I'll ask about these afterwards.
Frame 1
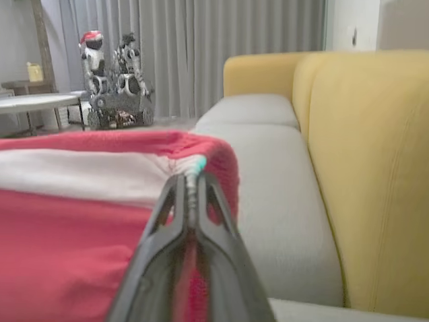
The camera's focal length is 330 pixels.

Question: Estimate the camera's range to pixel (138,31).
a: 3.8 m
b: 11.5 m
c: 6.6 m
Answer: a

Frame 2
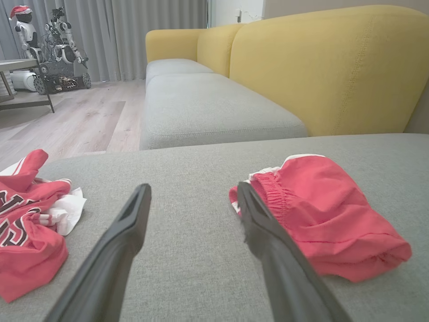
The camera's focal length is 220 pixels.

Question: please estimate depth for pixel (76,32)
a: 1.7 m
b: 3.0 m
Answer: b

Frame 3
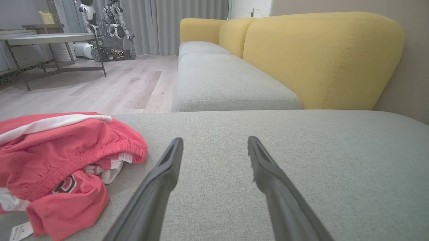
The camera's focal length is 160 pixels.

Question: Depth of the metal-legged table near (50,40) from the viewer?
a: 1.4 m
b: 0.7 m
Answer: a

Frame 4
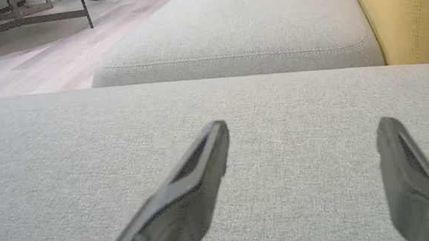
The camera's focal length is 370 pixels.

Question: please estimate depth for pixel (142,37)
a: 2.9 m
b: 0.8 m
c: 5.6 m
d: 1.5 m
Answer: b

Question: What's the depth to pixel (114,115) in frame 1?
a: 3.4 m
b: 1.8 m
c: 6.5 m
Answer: a

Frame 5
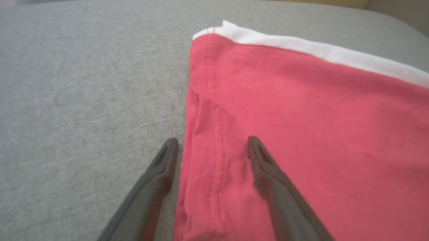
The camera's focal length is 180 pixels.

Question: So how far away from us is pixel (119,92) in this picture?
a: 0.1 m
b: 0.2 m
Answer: a

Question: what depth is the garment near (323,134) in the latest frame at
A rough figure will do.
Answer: 0.1 m

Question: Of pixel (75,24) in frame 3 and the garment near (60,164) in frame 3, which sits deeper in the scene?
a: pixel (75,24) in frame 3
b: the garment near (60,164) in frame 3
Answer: a

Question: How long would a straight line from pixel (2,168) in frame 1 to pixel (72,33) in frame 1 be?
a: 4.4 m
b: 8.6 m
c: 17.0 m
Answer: a

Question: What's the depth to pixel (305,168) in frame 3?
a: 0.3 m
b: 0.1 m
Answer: a

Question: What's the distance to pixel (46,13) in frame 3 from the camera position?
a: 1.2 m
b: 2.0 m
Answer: b

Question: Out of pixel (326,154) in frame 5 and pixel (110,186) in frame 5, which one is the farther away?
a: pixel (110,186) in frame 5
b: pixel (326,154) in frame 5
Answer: b

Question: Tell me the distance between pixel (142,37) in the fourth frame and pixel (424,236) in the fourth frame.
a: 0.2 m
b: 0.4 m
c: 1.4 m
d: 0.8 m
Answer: d

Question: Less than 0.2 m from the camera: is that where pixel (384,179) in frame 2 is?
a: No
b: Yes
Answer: a

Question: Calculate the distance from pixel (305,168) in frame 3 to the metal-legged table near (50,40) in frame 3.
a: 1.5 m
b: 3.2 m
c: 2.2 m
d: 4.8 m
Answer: c

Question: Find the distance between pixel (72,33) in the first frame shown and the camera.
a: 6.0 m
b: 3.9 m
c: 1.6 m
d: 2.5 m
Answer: b

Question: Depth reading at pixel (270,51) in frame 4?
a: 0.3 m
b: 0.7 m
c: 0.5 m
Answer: b

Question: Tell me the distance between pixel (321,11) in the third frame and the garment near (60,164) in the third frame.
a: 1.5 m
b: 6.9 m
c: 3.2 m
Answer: a

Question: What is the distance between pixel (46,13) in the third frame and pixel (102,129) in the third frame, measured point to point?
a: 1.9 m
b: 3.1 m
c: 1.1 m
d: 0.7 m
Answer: b

